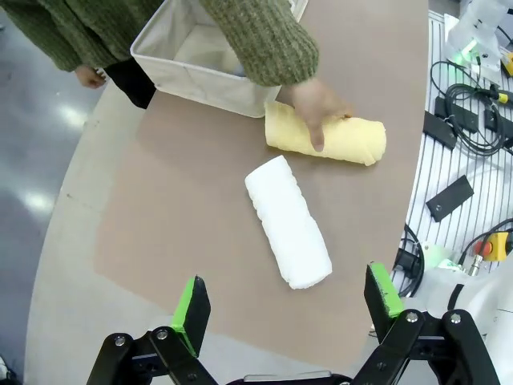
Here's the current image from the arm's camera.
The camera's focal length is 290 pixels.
### If you cut the photo in half but wanted to keep the yellow roll near <355, 139>, which half would you keep, left or right?
right

### Suppose the picture is drawn on a screen starting at its bottom row. Which shows up first, the white roll near <292, 233> or the yellow roll near <355, 139>?
the white roll

### If a printer prints this photo starting from its bottom edge, which of the yellow roll near <355, 139> or the white roll near <292, 233> gets printed first?
the white roll

